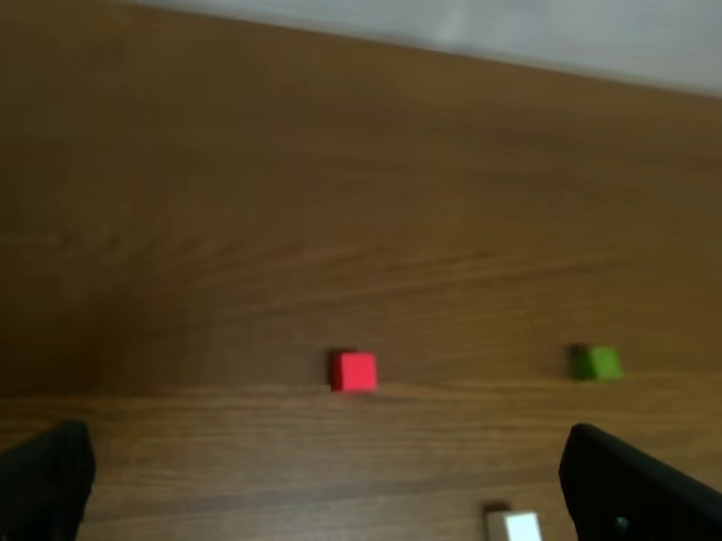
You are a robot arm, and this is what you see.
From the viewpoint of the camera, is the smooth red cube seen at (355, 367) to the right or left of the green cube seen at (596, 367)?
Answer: Left
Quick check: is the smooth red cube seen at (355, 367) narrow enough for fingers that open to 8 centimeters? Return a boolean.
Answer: True
